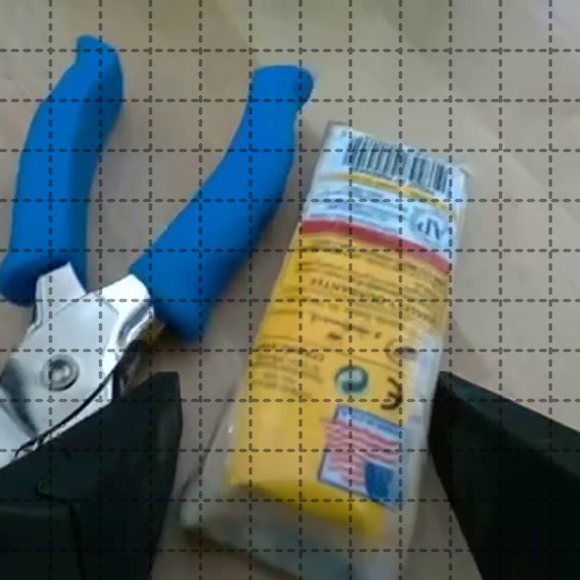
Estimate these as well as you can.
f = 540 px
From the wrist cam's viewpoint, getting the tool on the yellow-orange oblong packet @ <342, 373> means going up.
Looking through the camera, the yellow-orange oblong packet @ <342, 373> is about 8 centimetres away.
